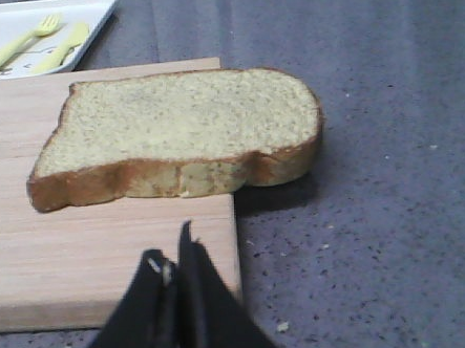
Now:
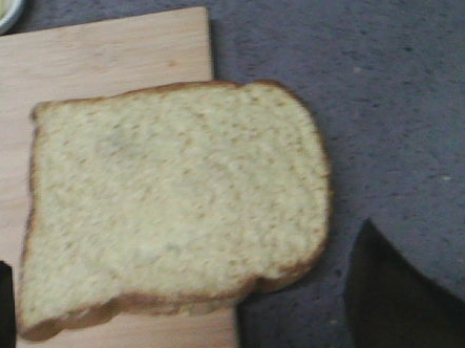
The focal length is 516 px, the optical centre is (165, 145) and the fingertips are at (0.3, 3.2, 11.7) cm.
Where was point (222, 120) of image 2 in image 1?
[227, 84]
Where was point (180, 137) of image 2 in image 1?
[190, 92]
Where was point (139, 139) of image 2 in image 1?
[156, 94]
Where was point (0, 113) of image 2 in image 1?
[43, 105]
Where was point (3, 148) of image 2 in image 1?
[40, 120]
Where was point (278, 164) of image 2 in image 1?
[274, 102]
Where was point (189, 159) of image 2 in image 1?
[197, 100]
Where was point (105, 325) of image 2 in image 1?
[110, 203]
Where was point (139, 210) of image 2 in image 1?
[151, 122]
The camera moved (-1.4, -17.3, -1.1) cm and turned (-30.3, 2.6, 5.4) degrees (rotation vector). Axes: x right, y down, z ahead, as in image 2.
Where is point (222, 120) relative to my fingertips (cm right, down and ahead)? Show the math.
Match in image 1: (227, 84)
Lens distortion: small
With the camera's turn undone = (227, 84) rotated by (30.3, -2.6, -5.4) degrees = (192, -249)
Disparity in y = -249 - 120 = -369 px
Pixels from centre = -249 - 145 = -394 px
Depth = (focal length * move down - pixels from centre * move ahead) / disparity = (516 * (-17.3) - (-394) * (-1.1)) / (-369) = (-8926.8 - 433.4) / (-369) = -9360.2 / (-369) = 25.4 cm
Right of the camera = (x - centre x) * depth / focal length = (222 - 165) * 25.4 / 516 = 2.8 cm
Down from the camera = (y - centre y) * depth / focal length = (120 - 145) * 25.4 / 516 = -1.2 cm
Offset = (right, down, depth) - fingertips = (2.8, -1.2, 25.4) - (0.3, 3.2, 11.7) = (2.5, -4.4, 13.7) cm
Is that point where the fingertips would close? no
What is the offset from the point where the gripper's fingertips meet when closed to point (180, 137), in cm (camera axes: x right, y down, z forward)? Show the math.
Match in image 1: (190, 92)
Lens distortion: small
With the camera's turn undone = (190, 92) rotated by (30.3, -2.6, -5.4) degrees = (148, -233)
Disparity in y = -233 - 137 = -370 px
Pixels from centre = -233 - 145 = -378 px
Depth = (focal length * move down - pixels from centre * move ahead) / disparity = (516 * (-17.3) - (-378) * (-1.1)) / (-370) = (-8926.8 - 415.8) / (-370) = -9342.6 / (-370) = 25.3 cm
Right of the camera = (x - centre x) * depth / focal length = (180 - 165) * 25.3 / 516 = 0.7 cm
Down from the camera = (y - centre y) * depth / focal length = (137 - 145) * 25.3 / 516 = -0.4 cm
Offset = (right, down, depth) - fingertips = (0.7, -0.4, 25.3) - (0.3, 3.2, 11.7) = (0.4, -3.6, 13.6) cm
Is that point where the fingertips would close? no
